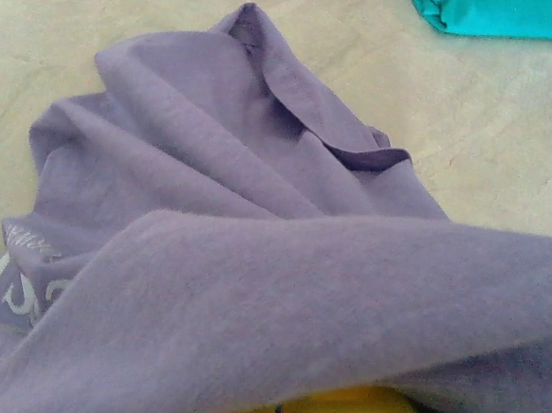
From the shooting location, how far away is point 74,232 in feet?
0.656

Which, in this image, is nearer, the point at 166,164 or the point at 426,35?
the point at 166,164

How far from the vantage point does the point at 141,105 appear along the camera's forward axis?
0.724 ft

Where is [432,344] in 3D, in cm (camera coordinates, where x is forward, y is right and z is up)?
(6.3, 2.7, -2.4)

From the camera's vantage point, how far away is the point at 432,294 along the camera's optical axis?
2.58 inches

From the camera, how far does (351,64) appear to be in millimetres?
340

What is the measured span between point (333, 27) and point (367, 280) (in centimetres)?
33.7

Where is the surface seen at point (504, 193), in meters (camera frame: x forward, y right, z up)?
(0.342, 0.211, 0.012)

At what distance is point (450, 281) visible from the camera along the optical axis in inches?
2.61

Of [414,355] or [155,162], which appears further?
[155,162]

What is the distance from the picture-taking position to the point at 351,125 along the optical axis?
0.292 m

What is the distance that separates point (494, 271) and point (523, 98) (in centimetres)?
42.6

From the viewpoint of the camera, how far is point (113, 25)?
279mm

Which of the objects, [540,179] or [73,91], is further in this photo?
[540,179]

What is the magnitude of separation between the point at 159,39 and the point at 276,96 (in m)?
0.087

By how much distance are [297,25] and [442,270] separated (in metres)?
0.322

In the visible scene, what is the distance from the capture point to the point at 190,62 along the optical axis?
25.6 centimetres

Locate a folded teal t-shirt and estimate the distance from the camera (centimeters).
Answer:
[494,5], 39.2 centimeters
